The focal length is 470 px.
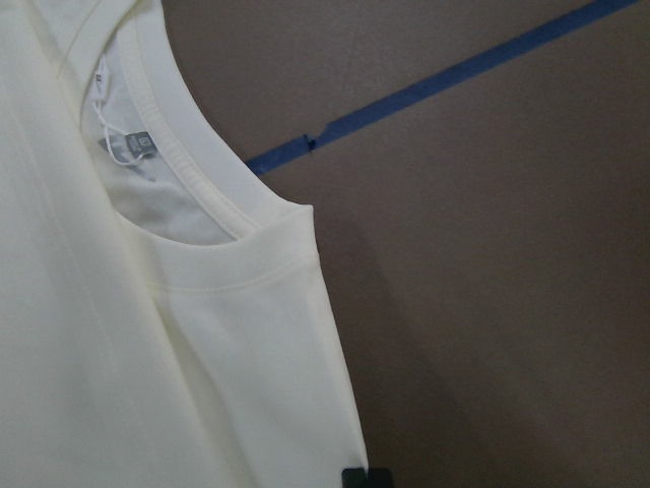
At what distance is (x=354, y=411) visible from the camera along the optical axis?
0.608 feet

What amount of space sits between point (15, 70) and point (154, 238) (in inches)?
5.12

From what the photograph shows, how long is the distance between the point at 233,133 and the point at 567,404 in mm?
188

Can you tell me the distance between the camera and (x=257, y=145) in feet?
0.752

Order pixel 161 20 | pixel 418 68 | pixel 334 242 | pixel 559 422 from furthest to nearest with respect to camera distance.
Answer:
1. pixel 161 20
2. pixel 418 68
3. pixel 334 242
4. pixel 559 422

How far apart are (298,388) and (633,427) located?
129 millimetres

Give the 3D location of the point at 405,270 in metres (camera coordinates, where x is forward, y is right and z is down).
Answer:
(0.201, 0.034, 0.012)

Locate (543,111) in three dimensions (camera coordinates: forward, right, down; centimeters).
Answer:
(21.7, 10.1, -6.1)

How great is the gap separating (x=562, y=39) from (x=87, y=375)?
0.911 feet

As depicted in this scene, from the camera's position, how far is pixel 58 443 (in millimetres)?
221

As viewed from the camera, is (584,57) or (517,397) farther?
(584,57)

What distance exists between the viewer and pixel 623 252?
0.637 ft

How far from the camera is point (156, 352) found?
0.211 m

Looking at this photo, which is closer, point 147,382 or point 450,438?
point 450,438

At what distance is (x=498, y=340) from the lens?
188 millimetres

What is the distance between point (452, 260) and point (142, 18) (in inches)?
8.41

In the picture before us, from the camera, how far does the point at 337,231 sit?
210mm

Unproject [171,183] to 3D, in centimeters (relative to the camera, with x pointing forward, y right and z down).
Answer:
(22.6, -7.5, -2.8)

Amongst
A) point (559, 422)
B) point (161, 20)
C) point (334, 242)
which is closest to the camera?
point (559, 422)

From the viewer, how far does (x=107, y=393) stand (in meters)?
0.215

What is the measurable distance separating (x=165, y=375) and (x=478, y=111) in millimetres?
187

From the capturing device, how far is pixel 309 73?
23.9 cm

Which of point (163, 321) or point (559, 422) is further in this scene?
point (163, 321)
